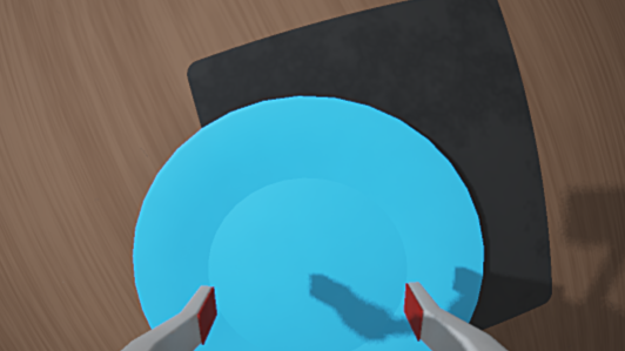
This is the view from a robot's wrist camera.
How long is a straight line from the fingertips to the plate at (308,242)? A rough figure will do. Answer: 8 cm
